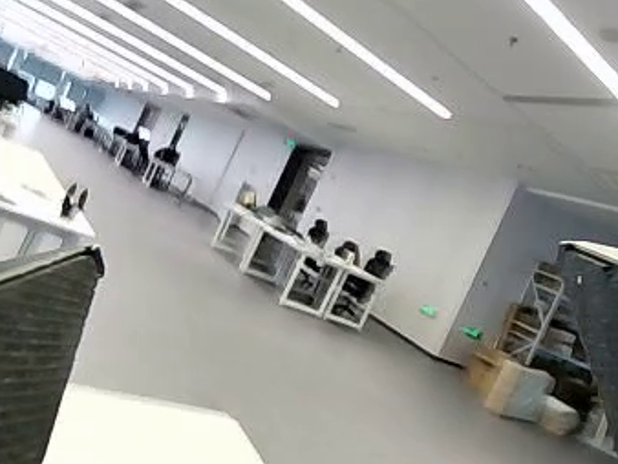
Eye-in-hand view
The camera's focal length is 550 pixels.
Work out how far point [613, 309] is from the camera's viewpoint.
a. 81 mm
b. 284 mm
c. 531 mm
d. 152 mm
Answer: a.
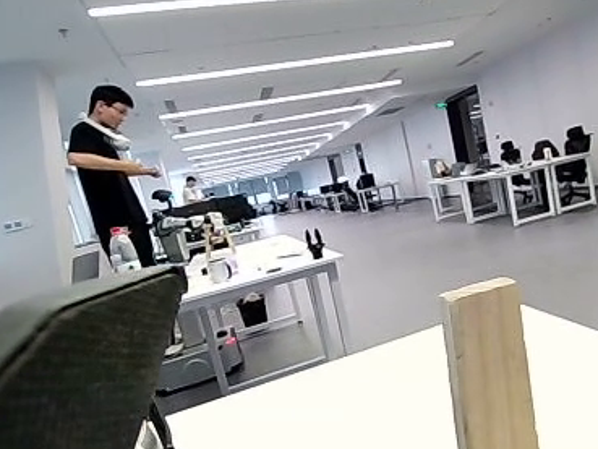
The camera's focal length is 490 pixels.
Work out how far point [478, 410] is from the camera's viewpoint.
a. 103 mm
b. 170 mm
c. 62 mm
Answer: b.
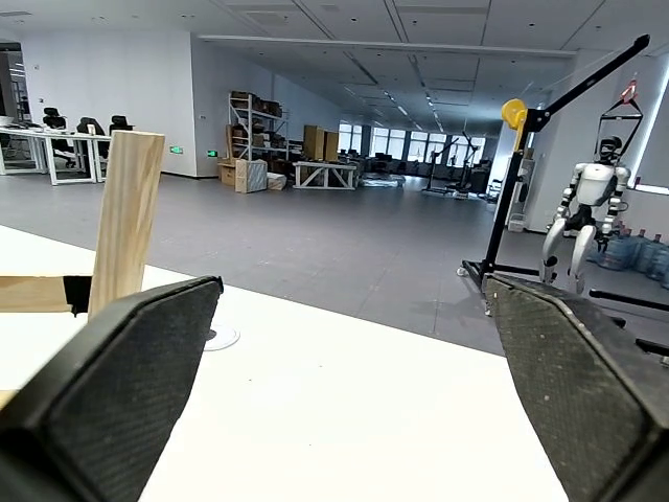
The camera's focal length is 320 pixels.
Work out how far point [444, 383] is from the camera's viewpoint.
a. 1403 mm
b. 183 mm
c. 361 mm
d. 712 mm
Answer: c.
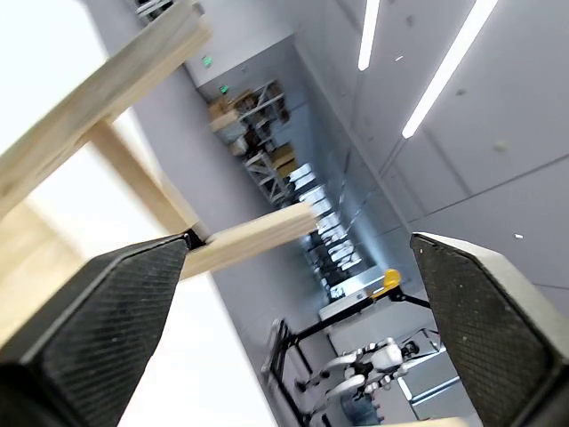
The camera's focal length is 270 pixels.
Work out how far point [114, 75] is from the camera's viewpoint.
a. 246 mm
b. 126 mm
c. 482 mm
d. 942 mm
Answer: b.
